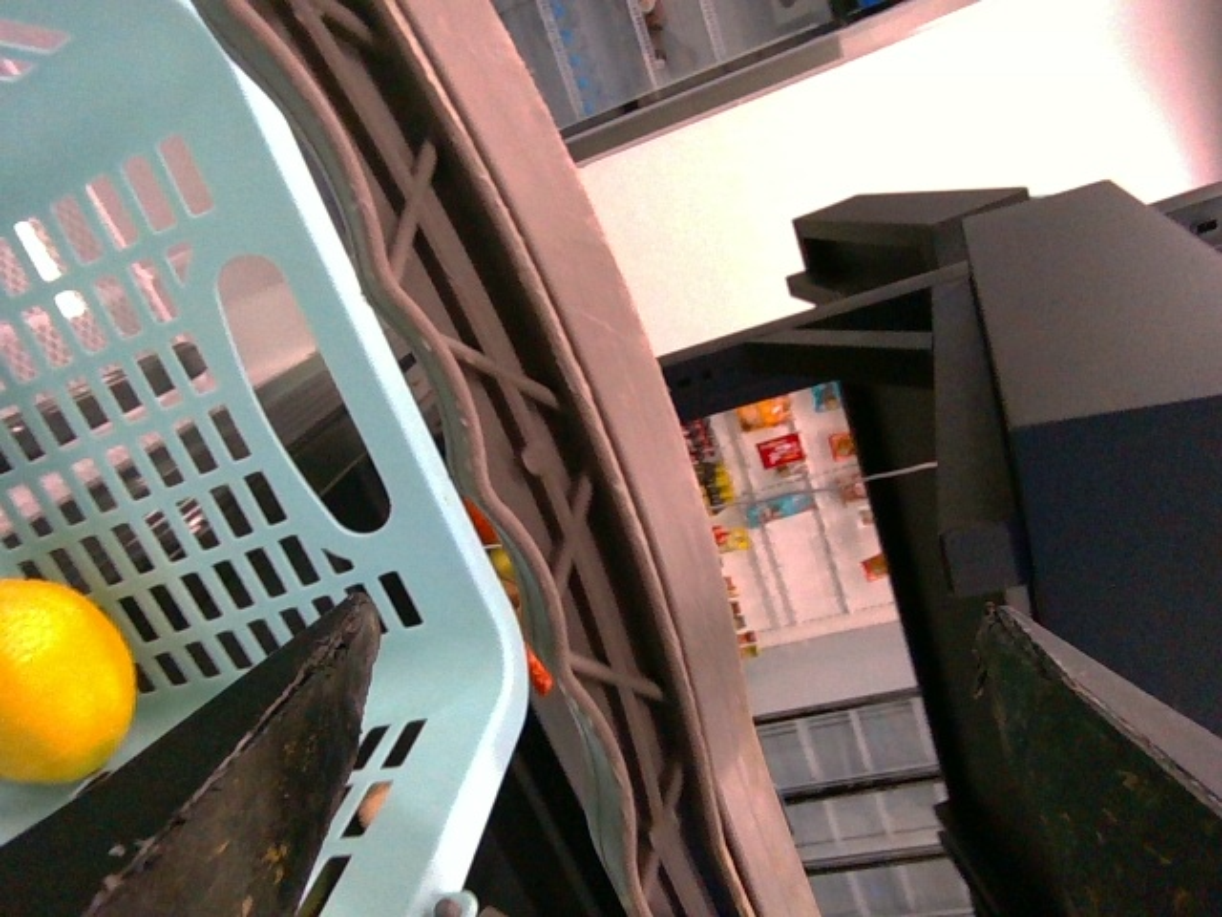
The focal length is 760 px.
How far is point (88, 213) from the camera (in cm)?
25.7
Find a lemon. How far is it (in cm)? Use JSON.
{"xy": [60, 679], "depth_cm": 26.2}
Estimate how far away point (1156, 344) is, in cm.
28.9
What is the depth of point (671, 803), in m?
0.090
